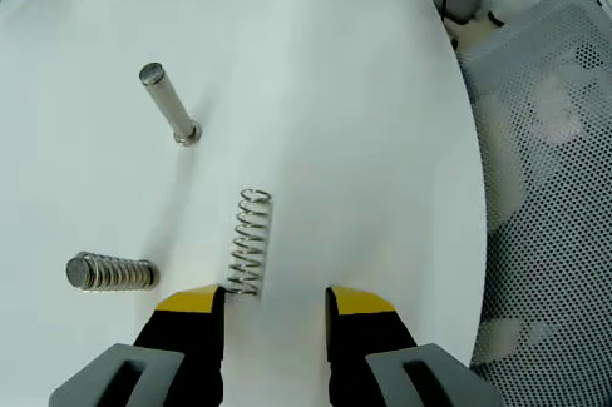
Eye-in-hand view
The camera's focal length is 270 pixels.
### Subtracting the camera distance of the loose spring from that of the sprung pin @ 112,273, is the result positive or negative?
negative

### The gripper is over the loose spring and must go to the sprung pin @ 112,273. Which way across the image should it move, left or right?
left

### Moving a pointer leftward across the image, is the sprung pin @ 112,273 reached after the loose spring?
yes

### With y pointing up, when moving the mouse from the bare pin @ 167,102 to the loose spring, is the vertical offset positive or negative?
negative

